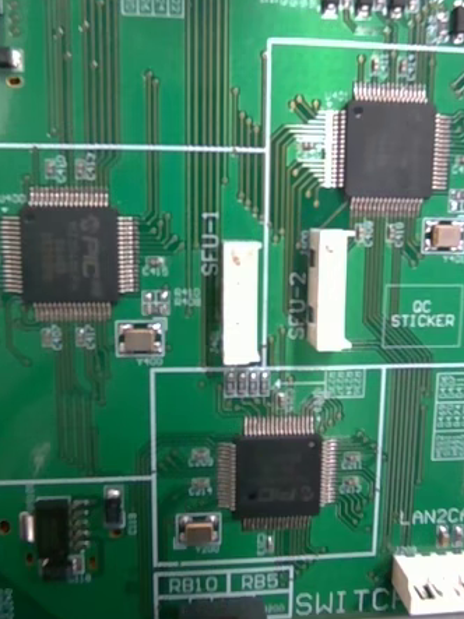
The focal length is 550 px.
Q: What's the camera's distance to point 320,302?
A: 57 millimeters.
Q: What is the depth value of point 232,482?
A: 63 millimeters.
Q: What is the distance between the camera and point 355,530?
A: 66 millimeters.
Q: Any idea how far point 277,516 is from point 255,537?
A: 4 millimeters.
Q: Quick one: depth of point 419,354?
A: 63 millimeters.
